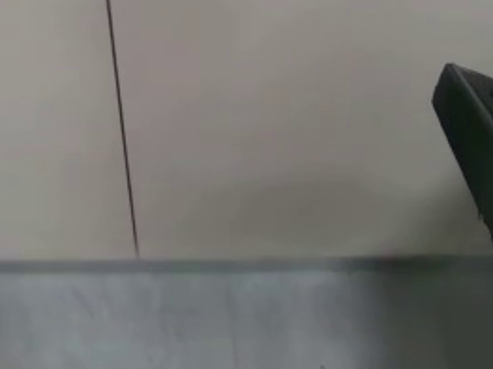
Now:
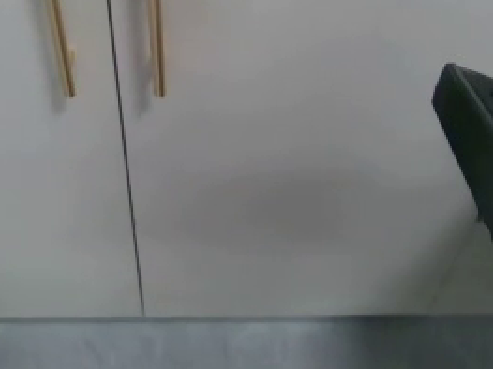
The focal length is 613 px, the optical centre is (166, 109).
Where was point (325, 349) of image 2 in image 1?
[338, 298]
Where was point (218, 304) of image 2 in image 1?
[221, 243]
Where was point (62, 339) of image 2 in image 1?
[49, 290]
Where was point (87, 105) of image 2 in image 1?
out of view
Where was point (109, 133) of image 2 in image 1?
[93, 13]
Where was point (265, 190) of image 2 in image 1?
[275, 91]
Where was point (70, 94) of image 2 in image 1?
out of view
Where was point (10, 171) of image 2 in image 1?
out of view
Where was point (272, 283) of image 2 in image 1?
[282, 216]
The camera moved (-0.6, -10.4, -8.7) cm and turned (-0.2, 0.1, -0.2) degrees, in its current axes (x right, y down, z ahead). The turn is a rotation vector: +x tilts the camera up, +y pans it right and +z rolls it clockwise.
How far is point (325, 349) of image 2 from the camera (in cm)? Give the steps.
Match in image 1: (338, 298)
Lens distortion: small
Without the rotation = (338, 298) rotated by (0.2, -0.1, 0.2) degrees = (336, 296)
Shift in y = 296 - 349 = -53 px
Pixels from centre = 296 - 109 = 187 px
Depth = (focal length * move down - pixels from centre * move ahead) / shift = (613 * (-10.4) - 187 * (-8.7)) / (-53) = (-6375.2 - (-1626.9)) / (-53) = -4748.3 / (-53) = 89.6 cm
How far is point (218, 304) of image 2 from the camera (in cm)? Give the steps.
Match in image 1: (221, 243)
Lens distortion: small
Without the rotation = (221, 243) rotated by (0.2, -0.1, 0.2) degrees = (219, 241)
Shift in y = 241 - 304 = -63 px
Pixels from centre = 241 - 109 = 132 px
Depth = (focal length * move down - pixels from centre * move ahead) / shift = (613 * (-10.4) - 132 * (-8.7)) / (-63) = (-6375.2 - (-1148.4)) / (-63) = -5226.8 / (-63) = 83.0 cm
